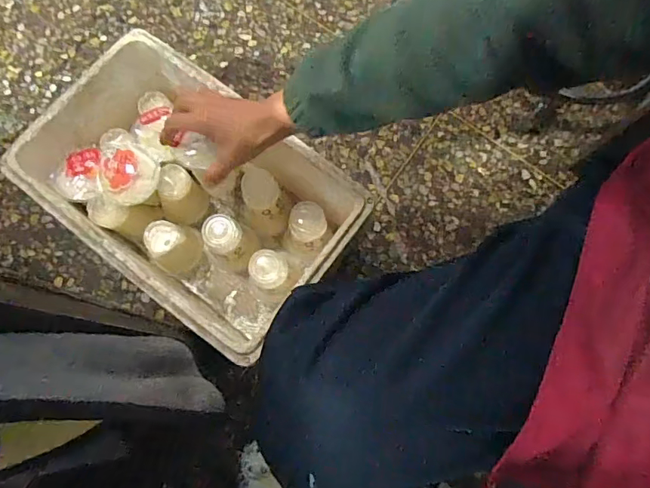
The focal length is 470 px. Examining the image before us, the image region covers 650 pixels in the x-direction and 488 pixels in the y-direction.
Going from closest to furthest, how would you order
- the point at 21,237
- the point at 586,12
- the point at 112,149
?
the point at 586,12 < the point at 112,149 < the point at 21,237

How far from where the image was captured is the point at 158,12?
94.4 cm

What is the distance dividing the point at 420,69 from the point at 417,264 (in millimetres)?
463

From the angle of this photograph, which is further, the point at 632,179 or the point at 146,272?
the point at 146,272

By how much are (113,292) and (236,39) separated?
53.9cm

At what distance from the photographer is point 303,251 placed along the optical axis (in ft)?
2.53

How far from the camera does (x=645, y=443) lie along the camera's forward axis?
1.176 ft

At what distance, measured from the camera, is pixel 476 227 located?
855 millimetres

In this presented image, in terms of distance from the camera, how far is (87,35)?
3.026ft

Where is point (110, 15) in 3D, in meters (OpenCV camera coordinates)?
(-0.431, -0.460, 0.938)

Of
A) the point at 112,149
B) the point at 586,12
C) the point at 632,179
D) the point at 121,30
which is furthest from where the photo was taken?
the point at 121,30

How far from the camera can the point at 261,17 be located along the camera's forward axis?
3.095 feet

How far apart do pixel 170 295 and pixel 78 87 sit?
33.5cm

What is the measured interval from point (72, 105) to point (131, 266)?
0.875 feet

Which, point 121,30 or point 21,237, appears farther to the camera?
point 121,30

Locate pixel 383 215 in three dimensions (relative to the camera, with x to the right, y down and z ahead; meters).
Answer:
(0.106, -0.052, 0.854)

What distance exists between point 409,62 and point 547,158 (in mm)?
581

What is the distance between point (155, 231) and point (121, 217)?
61mm

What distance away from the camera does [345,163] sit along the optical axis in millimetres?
874

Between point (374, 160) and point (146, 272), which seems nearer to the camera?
point (146, 272)

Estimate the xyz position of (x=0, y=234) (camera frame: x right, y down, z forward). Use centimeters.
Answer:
(-58.2, -1.6, 83.1)

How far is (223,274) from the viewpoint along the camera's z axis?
79.1 centimetres

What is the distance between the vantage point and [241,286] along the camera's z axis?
0.79m
